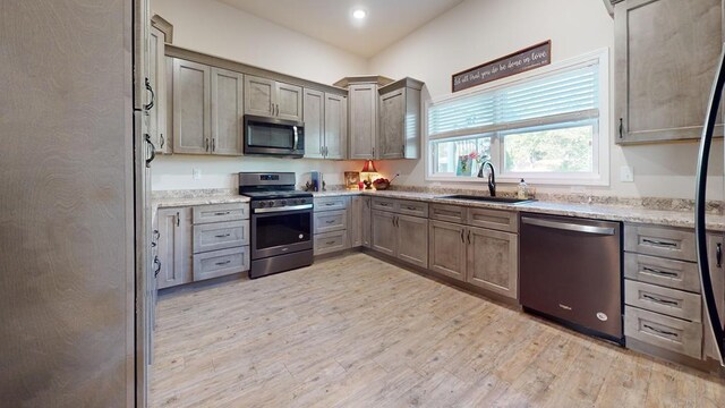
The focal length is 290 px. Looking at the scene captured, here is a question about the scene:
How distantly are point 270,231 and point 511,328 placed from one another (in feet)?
8.55

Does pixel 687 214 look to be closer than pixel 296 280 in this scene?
Yes

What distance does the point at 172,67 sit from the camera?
2.96 meters

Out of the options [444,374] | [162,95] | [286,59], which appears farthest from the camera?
[286,59]

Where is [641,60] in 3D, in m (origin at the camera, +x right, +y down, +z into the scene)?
(1.95, -1.00, 2.02)

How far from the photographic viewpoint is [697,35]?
1811 mm

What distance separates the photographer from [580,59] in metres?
2.57

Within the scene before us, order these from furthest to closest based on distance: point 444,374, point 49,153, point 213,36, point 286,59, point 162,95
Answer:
point 286,59 > point 213,36 > point 162,95 > point 444,374 > point 49,153

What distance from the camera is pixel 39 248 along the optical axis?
752mm

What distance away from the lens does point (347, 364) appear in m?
1.80

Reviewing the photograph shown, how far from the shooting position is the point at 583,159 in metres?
2.67

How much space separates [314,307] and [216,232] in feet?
4.49

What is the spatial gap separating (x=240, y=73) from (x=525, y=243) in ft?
11.5

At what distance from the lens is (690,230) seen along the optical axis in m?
1.68

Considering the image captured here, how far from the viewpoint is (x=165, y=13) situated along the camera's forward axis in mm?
3189

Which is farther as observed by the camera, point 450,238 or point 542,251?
point 450,238

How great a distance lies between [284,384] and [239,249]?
190 centimetres

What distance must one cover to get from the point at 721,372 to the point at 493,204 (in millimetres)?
1611

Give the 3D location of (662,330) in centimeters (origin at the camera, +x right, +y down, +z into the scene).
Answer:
(184, 78, 178)

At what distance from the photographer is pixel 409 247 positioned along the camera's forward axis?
3.52 meters

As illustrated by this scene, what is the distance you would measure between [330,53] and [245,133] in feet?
7.08

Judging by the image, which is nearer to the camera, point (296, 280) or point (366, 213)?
point (296, 280)

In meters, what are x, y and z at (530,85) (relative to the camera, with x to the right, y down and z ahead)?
(1.72, -1.21, 2.96)
